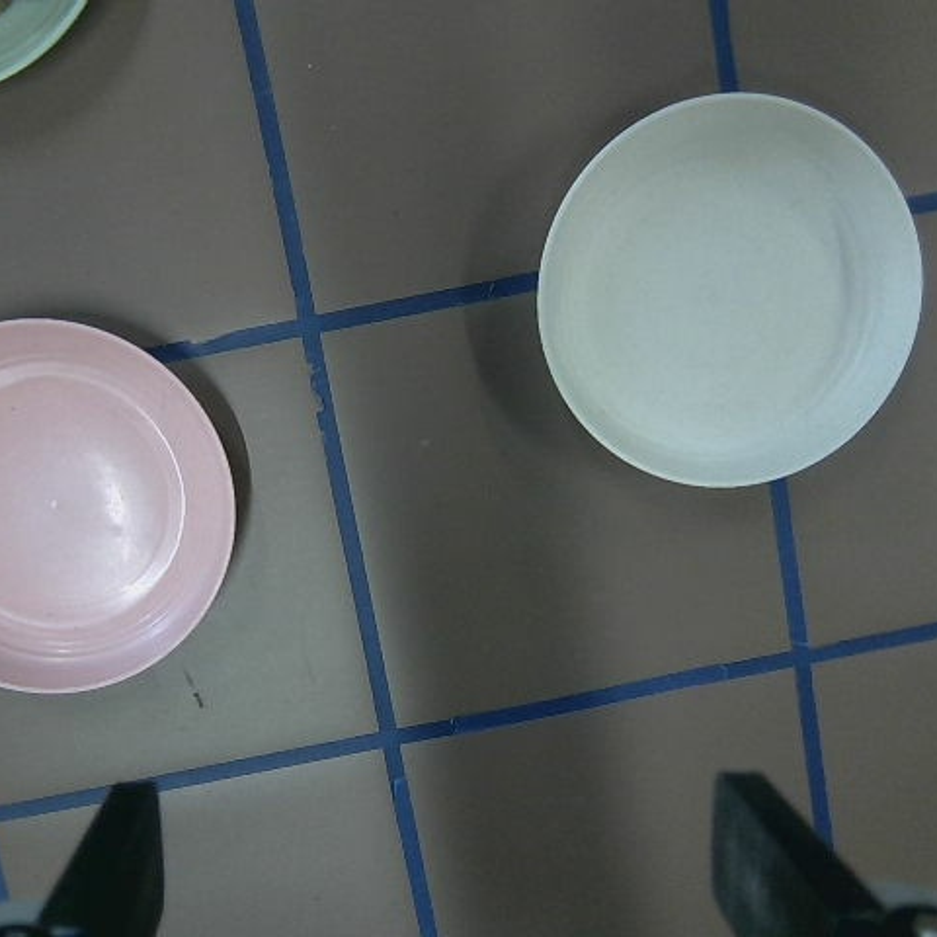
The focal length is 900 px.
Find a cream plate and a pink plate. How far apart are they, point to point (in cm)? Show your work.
Cream plate: pixel (731, 287), depth ≈ 48.9 cm
Pink plate: pixel (45, 504), depth ≈ 50.5 cm
Gap in the image plane ≈ 39.4 cm
Depth gap = 50.5 - 48.9 = 1.6 cm
Straight-line distance = sqrt(gap in the image plane^2 + depth gap^2) = sqrt(39.4^2 + 1.6^2) = 39.4 cm
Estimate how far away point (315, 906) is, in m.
0.541
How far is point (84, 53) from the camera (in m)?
0.473
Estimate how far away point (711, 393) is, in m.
0.496
